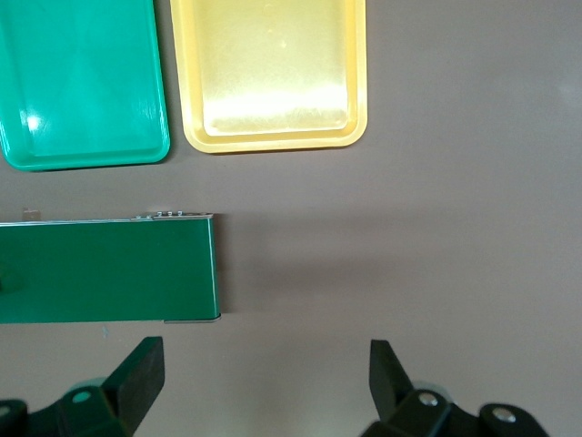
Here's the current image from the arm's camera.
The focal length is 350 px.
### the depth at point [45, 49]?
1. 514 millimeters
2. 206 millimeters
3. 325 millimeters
1. 514 millimeters

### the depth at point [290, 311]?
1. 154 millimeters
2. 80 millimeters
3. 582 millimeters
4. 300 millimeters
3. 582 millimeters

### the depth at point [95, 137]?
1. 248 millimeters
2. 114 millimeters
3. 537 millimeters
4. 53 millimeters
3. 537 millimeters

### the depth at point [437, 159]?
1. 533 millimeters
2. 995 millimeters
1. 533 millimeters

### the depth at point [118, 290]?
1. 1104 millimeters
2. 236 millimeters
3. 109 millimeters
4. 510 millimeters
4. 510 millimeters

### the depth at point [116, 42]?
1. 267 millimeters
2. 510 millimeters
2. 510 millimeters

